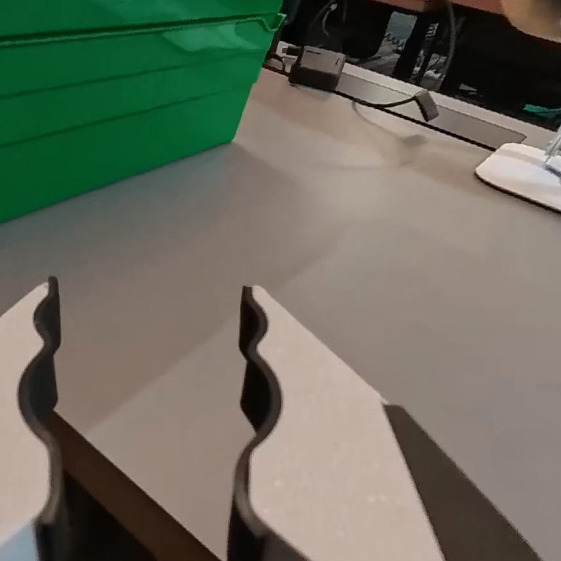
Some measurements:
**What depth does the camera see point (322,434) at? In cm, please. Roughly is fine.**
9 centimetres from the camera.

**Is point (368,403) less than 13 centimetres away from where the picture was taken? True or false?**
True.

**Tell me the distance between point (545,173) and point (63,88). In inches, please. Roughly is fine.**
I get 20 inches.

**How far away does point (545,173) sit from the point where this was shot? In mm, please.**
I'd estimate 612 millimetres.

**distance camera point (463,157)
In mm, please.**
Roughly 610 millimetres from the viewpoint.

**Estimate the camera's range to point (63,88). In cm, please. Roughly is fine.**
28 centimetres from the camera.

